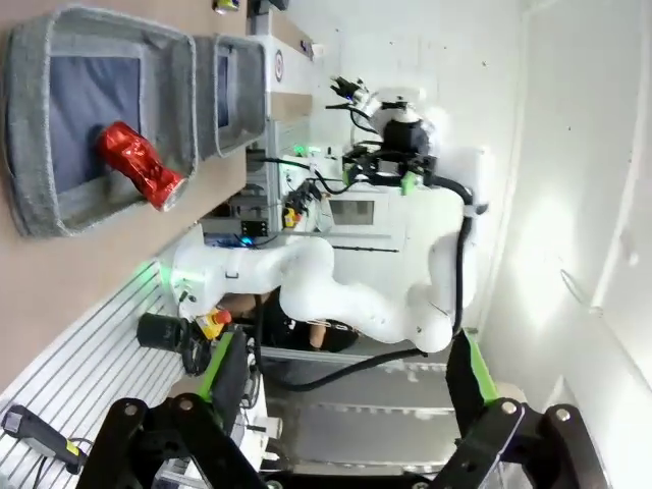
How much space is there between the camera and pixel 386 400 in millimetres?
3274

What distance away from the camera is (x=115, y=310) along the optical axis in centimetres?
65.1

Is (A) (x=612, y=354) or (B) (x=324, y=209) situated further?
(B) (x=324, y=209)

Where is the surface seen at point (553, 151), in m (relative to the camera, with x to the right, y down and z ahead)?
(1.893, -0.826, 2.665)

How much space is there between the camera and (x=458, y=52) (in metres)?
3.17

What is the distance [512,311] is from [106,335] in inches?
142.19

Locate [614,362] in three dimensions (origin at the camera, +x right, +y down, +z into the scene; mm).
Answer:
(1749, 698, 1714)

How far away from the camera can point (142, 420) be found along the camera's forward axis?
0.09m

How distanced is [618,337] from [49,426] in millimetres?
2550

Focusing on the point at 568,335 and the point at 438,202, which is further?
the point at 438,202

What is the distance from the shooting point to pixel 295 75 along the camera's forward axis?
84.87 inches

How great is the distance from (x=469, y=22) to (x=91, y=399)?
398.1cm

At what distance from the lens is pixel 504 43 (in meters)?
3.02

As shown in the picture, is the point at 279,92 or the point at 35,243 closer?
the point at 35,243

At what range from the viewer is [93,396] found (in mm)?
561

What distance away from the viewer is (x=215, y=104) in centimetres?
54.8

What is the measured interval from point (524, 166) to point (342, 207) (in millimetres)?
1883
